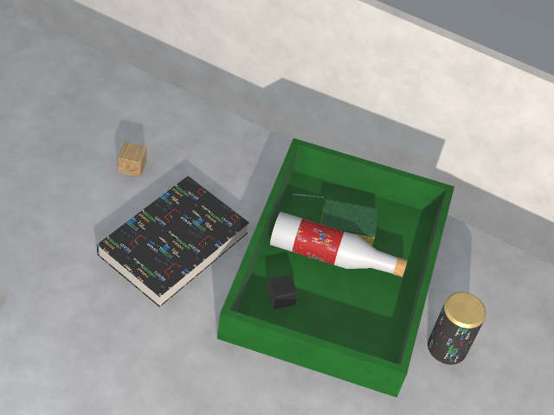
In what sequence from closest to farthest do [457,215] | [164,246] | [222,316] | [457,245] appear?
[222,316] < [164,246] < [457,245] < [457,215]

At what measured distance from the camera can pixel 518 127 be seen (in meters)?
1.788

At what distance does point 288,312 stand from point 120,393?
305 millimetres

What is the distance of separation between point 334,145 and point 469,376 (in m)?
0.678

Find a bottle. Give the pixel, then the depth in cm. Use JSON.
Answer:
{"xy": [331, 245], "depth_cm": 162.1}

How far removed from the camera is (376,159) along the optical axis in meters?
2.031

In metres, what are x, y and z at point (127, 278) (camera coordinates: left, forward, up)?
(0.248, 1.603, -0.119)

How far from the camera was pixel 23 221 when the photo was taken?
1.655 metres

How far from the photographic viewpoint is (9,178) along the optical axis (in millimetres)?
1710

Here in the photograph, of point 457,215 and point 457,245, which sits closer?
point 457,245

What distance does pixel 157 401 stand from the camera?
1.471 m

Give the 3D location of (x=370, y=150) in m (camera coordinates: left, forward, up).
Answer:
(-0.195, 2.021, 0.121)

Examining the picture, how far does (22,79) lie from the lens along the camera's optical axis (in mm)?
1864

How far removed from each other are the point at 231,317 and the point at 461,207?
706 mm

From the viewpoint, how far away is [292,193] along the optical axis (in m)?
1.754

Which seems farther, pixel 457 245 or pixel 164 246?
pixel 457 245

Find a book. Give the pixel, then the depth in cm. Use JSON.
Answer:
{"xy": [172, 240], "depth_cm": 162.4}

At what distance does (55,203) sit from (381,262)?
574 millimetres

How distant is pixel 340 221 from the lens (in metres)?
1.683
